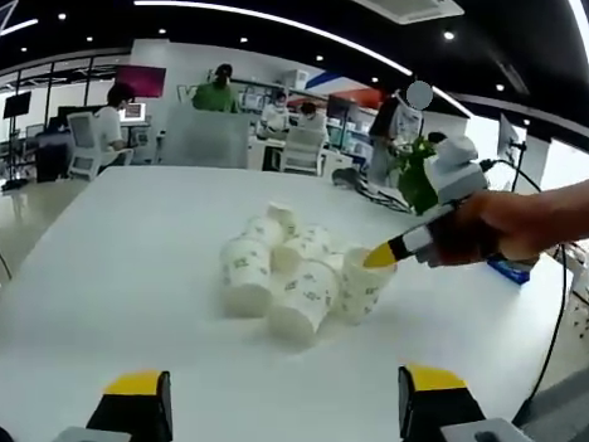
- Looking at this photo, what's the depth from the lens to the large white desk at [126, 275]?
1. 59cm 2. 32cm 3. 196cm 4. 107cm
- 2
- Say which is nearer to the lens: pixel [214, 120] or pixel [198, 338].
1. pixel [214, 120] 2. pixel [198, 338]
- 2
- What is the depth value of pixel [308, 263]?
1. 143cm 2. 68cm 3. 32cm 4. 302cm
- 3
